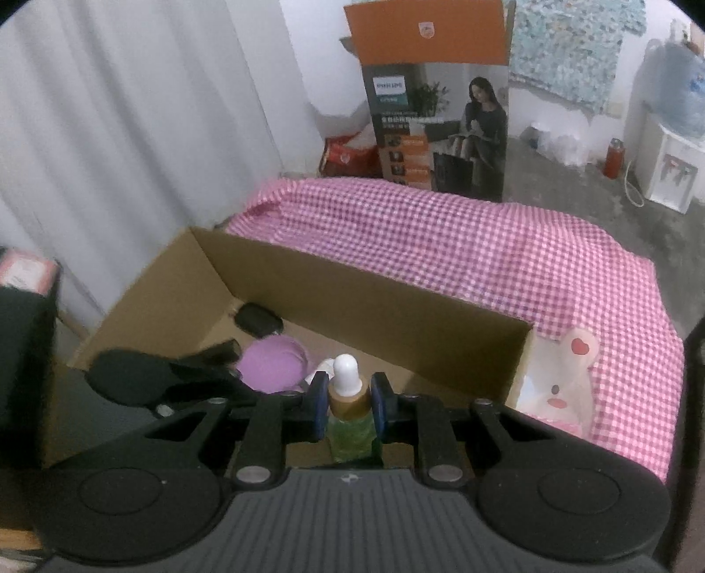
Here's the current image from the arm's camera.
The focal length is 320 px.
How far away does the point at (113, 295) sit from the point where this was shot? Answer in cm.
99.6 cm.

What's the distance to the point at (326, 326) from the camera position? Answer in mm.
285 mm.

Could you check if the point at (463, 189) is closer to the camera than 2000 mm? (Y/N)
Y.

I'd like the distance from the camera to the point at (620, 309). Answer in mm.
246 mm.

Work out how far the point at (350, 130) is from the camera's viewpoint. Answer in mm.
1479 mm.

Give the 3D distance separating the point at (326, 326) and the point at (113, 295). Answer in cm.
111.9 cm.

